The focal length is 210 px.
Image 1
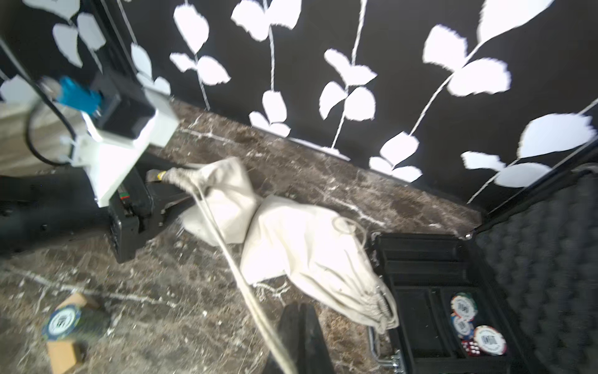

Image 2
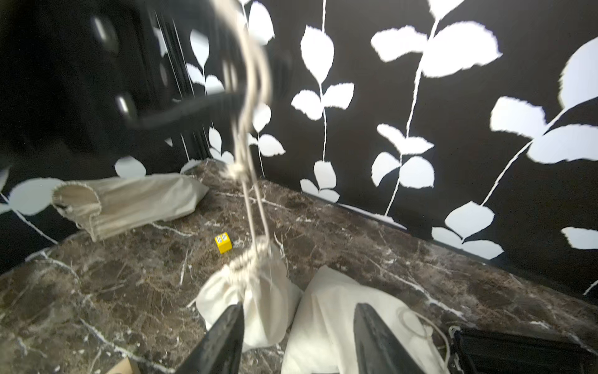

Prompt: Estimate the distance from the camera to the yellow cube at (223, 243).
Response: 49.3 centimetres

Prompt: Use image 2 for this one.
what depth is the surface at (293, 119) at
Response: 59.4 centimetres

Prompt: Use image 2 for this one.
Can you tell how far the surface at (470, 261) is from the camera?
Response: 47.4 centimetres

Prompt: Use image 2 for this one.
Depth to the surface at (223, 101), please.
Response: 8.7 centimetres

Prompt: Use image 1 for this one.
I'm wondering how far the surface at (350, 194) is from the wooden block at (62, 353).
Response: 56.6 centimetres

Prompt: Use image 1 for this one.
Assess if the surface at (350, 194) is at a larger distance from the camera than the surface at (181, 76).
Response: no

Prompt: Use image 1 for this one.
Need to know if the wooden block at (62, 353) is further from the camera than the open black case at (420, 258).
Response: no

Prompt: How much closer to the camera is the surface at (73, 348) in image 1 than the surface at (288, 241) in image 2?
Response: 22.9 centimetres

